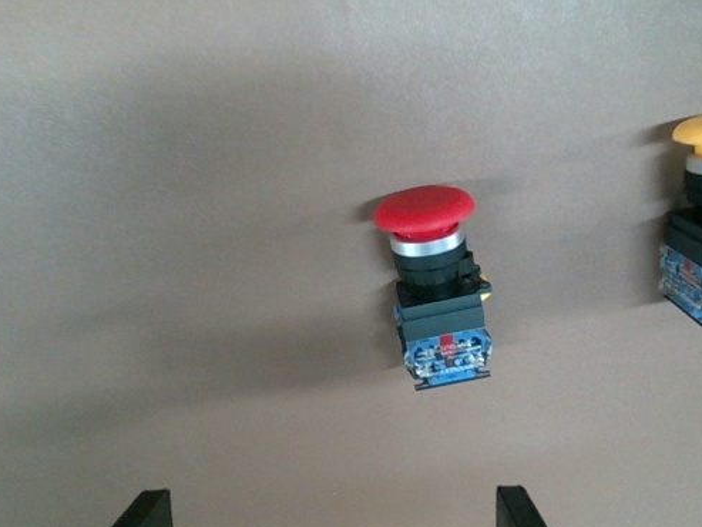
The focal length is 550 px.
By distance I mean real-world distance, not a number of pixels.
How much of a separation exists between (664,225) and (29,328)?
0.933 ft

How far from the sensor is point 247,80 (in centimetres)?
21.4

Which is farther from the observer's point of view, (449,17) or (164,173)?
(164,173)

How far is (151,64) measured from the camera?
0.21 meters

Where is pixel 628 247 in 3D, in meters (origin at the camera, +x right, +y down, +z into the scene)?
(0.121, -0.007, 0.235)

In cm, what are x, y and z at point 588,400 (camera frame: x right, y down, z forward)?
(11.7, 6.7, 26.2)

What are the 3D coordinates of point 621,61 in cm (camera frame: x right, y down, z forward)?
(10.3, -7.7, 20.9)

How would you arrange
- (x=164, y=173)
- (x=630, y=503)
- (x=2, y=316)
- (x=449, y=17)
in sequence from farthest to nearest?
(x=630, y=503) → (x=2, y=316) → (x=164, y=173) → (x=449, y=17)

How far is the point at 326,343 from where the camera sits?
253mm

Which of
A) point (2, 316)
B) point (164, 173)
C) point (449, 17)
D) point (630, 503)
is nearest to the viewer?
point (449, 17)

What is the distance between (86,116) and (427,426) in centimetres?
20.3

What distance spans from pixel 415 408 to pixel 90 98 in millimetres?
193

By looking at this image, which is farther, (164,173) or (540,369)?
(540,369)

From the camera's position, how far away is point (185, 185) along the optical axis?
0.23 m

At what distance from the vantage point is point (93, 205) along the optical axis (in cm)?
23.2

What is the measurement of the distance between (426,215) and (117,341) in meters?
0.15

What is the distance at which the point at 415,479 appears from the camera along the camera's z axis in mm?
279

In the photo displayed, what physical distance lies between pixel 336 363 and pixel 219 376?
56 mm

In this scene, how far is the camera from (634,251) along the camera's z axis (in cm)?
23.5

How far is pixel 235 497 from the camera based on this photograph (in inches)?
11.19

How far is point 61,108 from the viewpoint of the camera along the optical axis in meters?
0.22

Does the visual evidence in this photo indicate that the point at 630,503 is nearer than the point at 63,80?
No

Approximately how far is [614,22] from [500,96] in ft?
0.16
